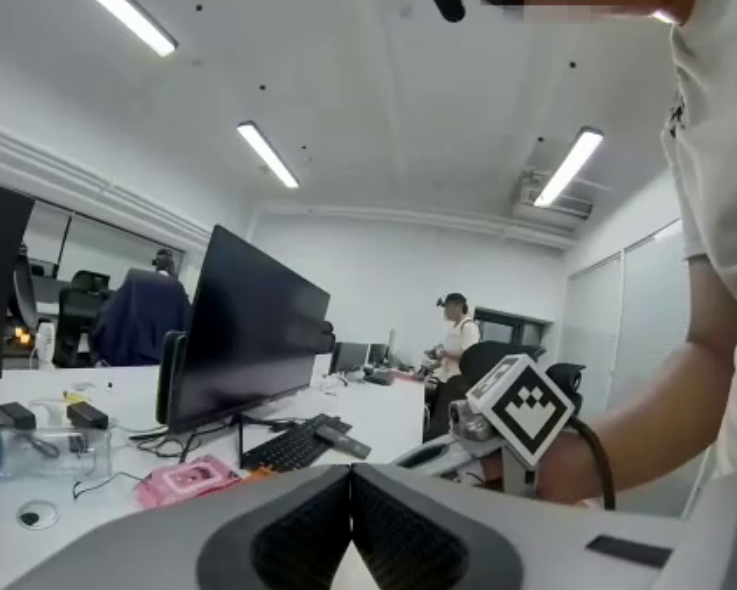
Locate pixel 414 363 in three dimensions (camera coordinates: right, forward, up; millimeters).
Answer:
(662, 3610, -965)

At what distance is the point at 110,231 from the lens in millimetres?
2605

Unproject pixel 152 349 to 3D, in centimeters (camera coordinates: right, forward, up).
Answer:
(-105.0, 103.1, -24.4)

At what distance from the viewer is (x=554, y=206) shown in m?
3.00

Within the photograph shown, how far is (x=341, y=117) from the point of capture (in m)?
2.96

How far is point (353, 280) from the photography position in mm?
4006

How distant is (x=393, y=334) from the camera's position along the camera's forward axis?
128.94 inches

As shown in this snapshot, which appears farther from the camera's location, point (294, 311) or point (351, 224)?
point (351, 224)

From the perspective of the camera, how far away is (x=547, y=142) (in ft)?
9.00

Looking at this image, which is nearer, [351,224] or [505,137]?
[505,137]

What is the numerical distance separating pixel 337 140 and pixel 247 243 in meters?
3.50

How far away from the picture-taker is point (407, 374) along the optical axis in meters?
2.77

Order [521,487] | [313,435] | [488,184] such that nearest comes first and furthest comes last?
[521,487]
[313,435]
[488,184]

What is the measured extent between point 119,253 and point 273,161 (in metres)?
2.47

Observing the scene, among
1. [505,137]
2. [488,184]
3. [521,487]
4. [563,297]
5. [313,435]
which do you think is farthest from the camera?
[488,184]

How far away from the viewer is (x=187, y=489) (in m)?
0.30

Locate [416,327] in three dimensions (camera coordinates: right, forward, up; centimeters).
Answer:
(68.6, 370.6, -45.3)

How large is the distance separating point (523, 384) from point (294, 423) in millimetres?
747

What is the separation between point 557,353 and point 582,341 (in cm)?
56.3

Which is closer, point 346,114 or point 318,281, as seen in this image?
point 346,114

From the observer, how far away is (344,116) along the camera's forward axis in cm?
293.1

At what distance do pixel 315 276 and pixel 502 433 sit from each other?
4.10 m

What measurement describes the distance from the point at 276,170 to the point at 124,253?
243.8 centimetres
